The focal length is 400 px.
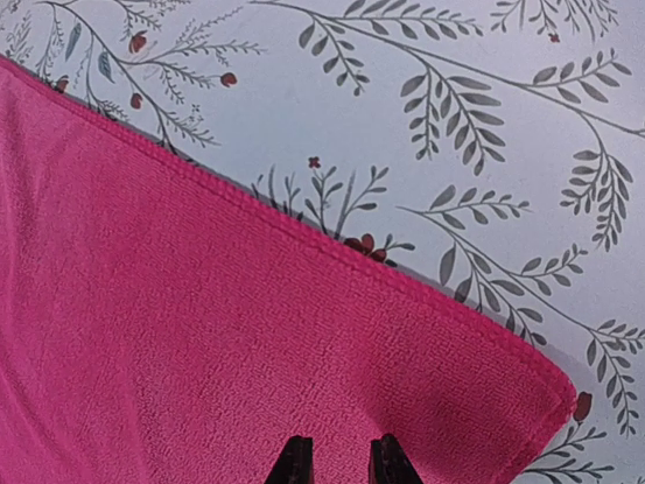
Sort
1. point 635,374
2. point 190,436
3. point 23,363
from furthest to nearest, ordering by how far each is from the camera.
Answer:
point 23,363 → point 190,436 → point 635,374

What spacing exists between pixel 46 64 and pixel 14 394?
0.591 feet

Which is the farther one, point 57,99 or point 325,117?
point 57,99

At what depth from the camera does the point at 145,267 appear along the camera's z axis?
137 mm

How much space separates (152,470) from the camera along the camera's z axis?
0.432 feet

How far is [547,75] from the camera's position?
106 mm

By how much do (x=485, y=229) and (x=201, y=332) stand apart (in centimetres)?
9.8

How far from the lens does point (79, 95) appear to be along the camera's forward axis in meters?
0.158

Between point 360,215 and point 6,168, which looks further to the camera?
point 6,168

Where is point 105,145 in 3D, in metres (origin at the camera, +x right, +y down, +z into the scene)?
(-0.091, -0.041, 0.147)

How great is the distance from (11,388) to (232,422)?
144mm

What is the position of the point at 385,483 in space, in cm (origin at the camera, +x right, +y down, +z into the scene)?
(1.3, 5.0, 7.1)

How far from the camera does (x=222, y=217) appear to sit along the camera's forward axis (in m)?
0.129

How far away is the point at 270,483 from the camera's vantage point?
0.230 feet

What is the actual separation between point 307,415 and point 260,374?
0.066 feet

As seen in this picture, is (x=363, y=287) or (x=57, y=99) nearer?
(x=363, y=287)

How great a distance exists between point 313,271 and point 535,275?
0.067 m

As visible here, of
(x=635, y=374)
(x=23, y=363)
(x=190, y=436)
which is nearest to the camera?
(x=635, y=374)

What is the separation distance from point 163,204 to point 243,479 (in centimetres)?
10.3

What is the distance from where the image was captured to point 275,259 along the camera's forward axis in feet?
0.406

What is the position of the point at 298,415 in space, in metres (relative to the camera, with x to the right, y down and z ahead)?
(-0.008, 0.055, 0.119)

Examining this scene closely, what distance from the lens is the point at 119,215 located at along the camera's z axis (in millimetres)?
142

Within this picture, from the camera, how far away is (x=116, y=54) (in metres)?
0.153
